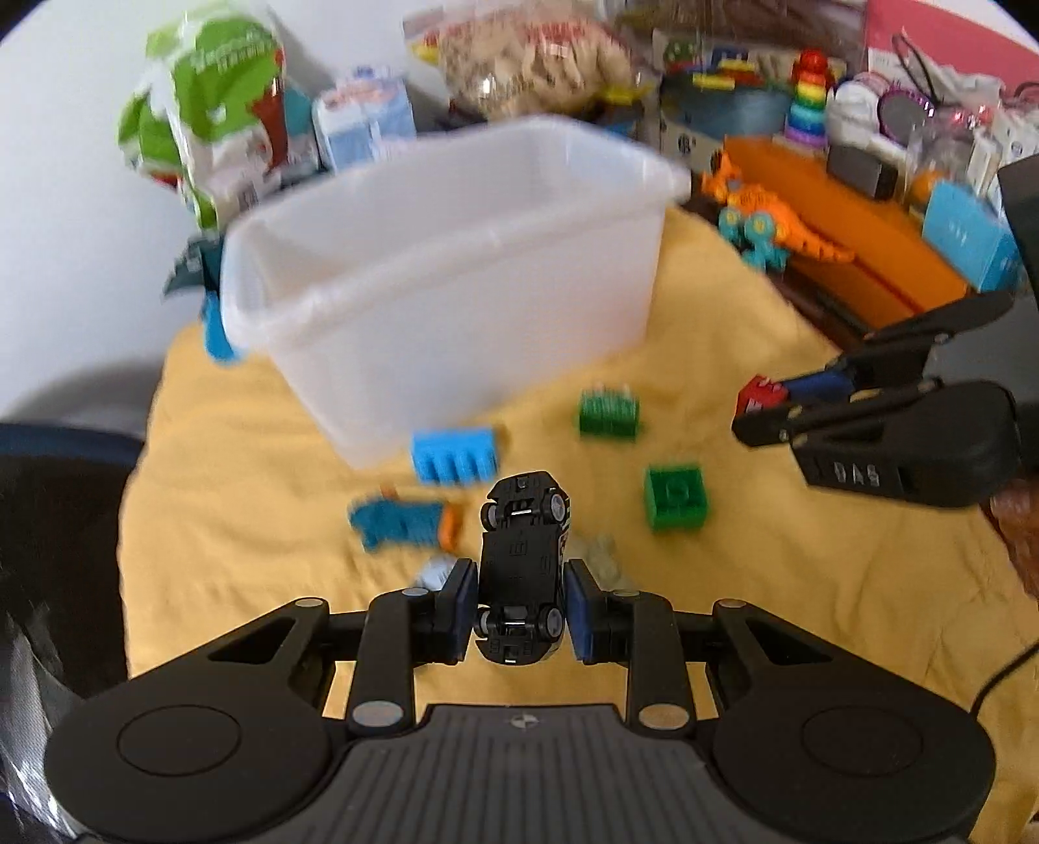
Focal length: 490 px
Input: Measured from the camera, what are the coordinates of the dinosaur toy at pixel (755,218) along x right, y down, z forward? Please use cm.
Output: [22.1, -22.1, 37.3]
